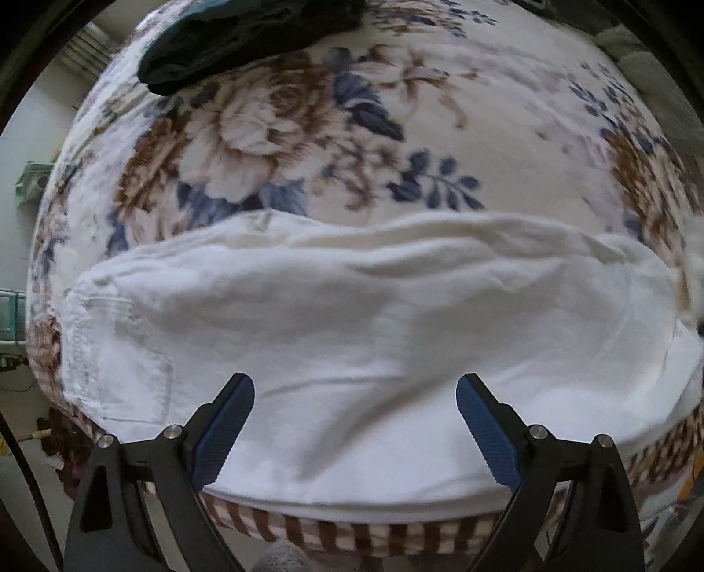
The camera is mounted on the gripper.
Depth of the floral bedspread located at (334,131) from the viewer? Reply in plain English.
The floral bedspread located at (334,131) sits about 209mm away.
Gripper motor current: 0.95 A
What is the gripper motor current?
The gripper motor current is 0.95 A.
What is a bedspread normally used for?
Covering a bed.
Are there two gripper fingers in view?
Yes, two.
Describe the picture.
A white garment lies spread out on a floral-patterned cover, with a folded dark cloth behind it and two gripper fingers in front.
Tell which is farther away: the spot at pixel (319,73) or the white pants located at (352,334). Reply in plain English.
The spot at pixel (319,73), by depth.
